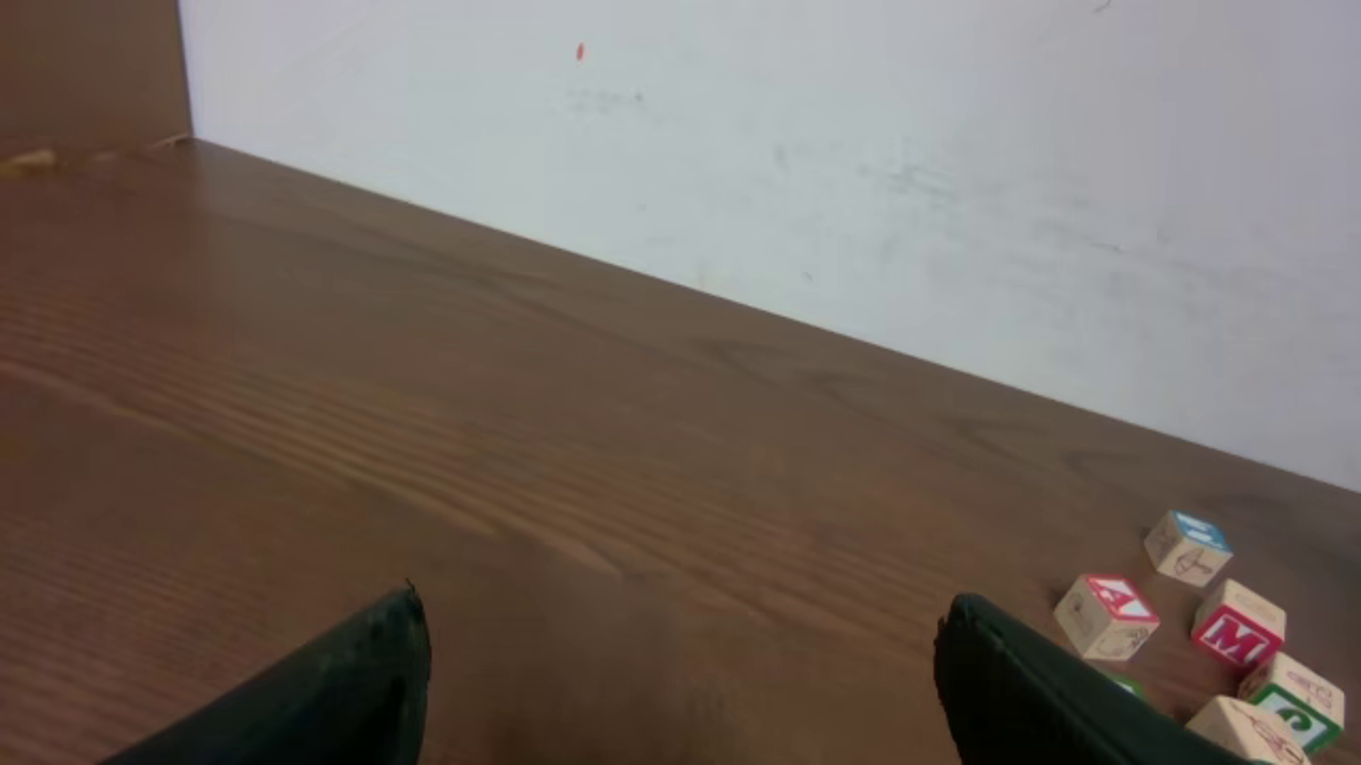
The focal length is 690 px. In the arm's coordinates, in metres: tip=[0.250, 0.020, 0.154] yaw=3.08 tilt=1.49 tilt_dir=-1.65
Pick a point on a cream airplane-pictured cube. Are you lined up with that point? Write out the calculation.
Cream airplane-pictured cube: at (1109, 619)
Where the gripper would land if lowered straight down: below the image
Gap right in the image ~ 0.247 m
Gap up in the image ~ 0.165 m
Image right, in the arm's axes = (cos(yaw), sin(yaw)) = (cos(3.08), sin(3.08)) = (-0.998, 0.062)
Image up, in the arm's axes = (-sin(yaw), cos(yaw)) = (-0.062, -0.998)
Move = gap right * image right + gap up * image up = 0.247 * (-0.998, 0.062) + 0.165 * (-0.062, -0.998) = (-0.257, -0.149) m
Target = tip + move = (0.250, 0.020) + (-0.257, -0.149) = (-0.007, -0.129) m
Distance to move = sqrt((-0.257)**2 + (-0.149)**2) = 0.297 m
Lined up (within 0.02 m)? 0.297 >= 0.02, so no
